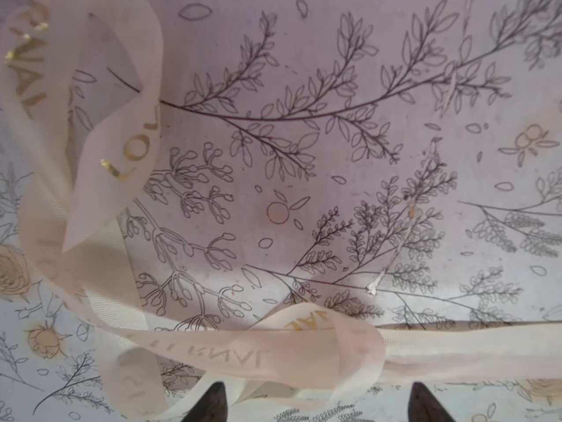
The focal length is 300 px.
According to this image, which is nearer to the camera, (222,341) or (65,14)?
(65,14)

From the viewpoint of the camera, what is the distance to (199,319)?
0.14 metres

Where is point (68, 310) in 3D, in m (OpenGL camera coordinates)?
(-0.103, -0.046, -0.157)

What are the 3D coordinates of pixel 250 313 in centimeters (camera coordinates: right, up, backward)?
(-1.3, -4.5, -13.7)

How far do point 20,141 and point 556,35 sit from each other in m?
0.20

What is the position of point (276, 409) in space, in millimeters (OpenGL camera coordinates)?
(-2, -97, -150)

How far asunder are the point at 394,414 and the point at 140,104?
0.17 m

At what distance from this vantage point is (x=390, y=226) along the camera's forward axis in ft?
0.37

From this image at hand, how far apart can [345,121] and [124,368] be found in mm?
159

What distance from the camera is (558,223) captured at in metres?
0.10

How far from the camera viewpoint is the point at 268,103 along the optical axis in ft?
0.36

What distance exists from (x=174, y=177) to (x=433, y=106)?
0.10 m

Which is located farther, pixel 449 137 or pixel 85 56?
pixel 85 56

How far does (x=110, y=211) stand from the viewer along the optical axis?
12.0cm

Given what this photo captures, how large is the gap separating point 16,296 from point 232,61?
0.15 m

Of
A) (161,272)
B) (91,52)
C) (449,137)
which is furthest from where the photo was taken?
(161,272)

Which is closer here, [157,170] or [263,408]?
[157,170]

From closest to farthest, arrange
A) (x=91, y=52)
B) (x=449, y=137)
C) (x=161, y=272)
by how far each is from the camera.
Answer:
(x=449, y=137)
(x=91, y=52)
(x=161, y=272)

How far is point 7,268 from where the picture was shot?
0.16 metres

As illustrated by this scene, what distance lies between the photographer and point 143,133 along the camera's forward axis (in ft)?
0.39

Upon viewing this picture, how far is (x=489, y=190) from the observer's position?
0.10 metres

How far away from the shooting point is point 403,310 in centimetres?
12.1

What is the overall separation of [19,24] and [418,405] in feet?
0.57
